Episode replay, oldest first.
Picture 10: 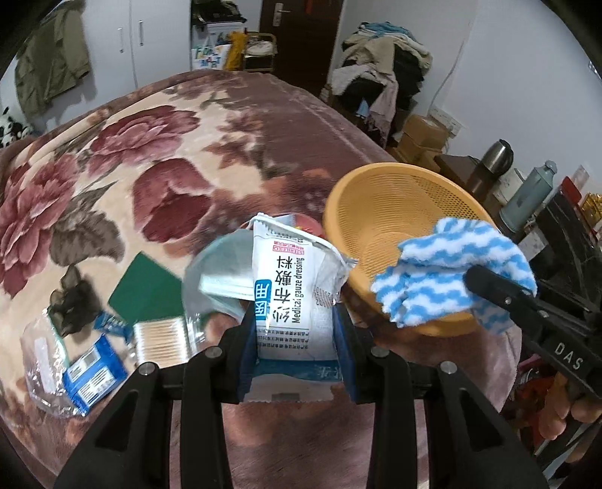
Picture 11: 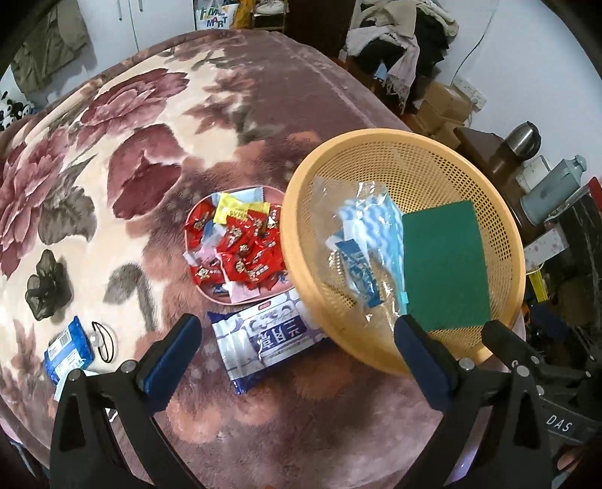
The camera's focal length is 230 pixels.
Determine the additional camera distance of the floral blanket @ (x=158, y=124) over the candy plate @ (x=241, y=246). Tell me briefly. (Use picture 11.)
Around 13.4 centimeters, I think.

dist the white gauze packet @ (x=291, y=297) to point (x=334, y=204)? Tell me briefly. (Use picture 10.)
Close to 19.9 centimeters.

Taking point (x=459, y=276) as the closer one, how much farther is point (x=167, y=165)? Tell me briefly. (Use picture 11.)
Point (x=167, y=165) sits 11.8 centimeters further back.

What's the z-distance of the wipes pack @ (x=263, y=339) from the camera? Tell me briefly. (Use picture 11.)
22.8 centimeters.

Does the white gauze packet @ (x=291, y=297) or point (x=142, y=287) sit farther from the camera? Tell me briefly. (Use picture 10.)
Point (x=142, y=287), it's more distant.

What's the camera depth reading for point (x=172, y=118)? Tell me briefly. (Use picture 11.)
About 38.2 centimeters.

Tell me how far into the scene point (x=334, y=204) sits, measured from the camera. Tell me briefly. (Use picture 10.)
I'd estimate 28.1 centimeters.

